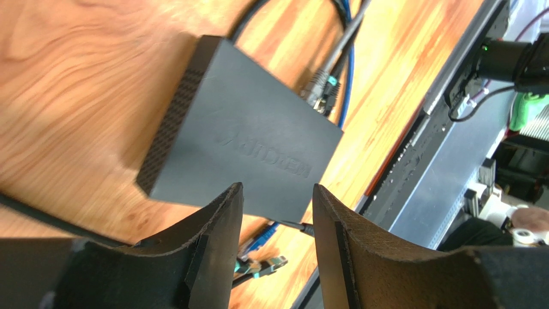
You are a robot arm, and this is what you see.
1. Depth to the shared switch at (245,141), please.
18.9 cm
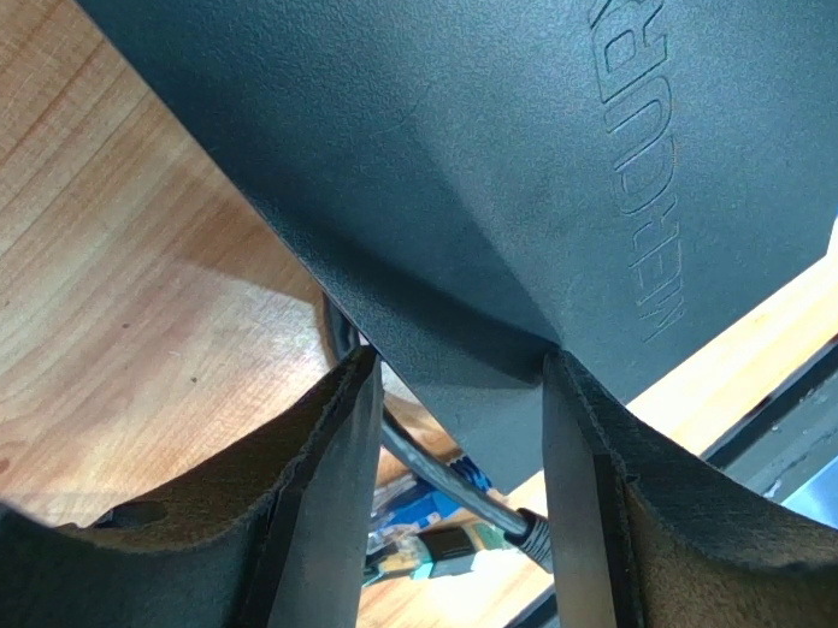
2. Depth to the switch at (477,100), please.
9.1 cm
